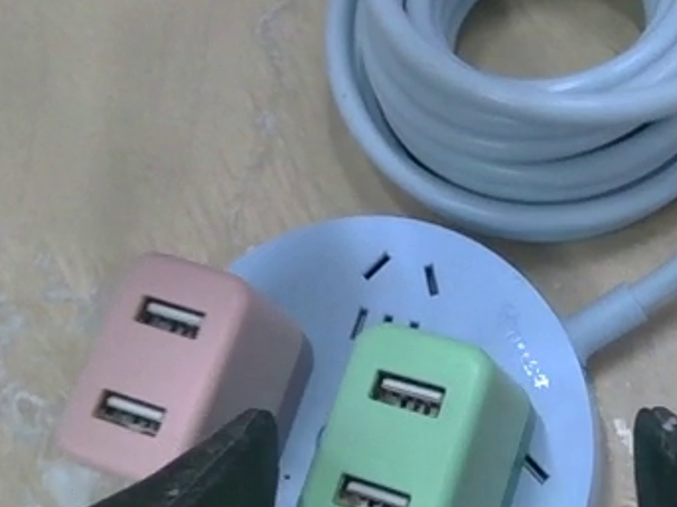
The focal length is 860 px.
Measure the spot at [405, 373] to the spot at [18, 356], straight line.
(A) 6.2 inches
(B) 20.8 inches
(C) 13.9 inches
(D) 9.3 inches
A
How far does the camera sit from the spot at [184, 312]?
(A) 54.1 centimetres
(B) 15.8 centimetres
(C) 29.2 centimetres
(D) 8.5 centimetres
B
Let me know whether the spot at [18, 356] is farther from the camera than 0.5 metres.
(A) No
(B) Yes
A
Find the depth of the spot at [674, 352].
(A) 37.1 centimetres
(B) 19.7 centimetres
B
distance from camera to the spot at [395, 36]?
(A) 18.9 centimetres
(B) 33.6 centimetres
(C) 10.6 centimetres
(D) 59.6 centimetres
A
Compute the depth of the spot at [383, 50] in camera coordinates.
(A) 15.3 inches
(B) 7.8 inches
B
